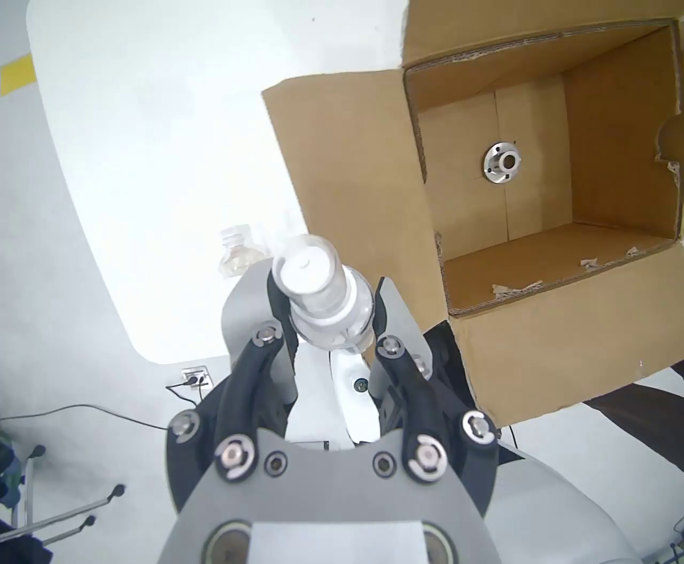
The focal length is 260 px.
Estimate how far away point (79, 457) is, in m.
1.260
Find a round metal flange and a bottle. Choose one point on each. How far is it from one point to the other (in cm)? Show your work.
Round metal flange: at (502, 159), depth ≈ 34.4 cm
Bottle: at (241, 253), depth ≈ 36.2 cm
Offset in the image plane ≈ 38.9 cm
Depth offset = 36.2 − 34.4 = 1.8 cm
Distance = √(offset in the image plane² + depth offset²) = √(38.9² + 1.8²) = 38.9 cm
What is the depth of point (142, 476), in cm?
131.8
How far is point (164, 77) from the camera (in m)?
0.316
